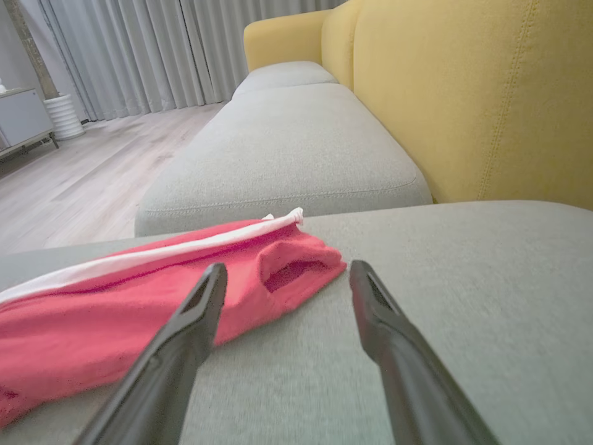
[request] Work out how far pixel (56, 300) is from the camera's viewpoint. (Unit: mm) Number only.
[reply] 206
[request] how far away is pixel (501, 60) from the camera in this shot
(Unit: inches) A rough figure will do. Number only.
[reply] 17
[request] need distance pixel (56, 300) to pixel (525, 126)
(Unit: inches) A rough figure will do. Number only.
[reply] 23
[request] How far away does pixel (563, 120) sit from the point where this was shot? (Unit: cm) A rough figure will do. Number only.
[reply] 43
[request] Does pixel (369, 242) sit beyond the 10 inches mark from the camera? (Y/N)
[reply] Y.
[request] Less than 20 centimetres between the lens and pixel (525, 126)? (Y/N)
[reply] N.
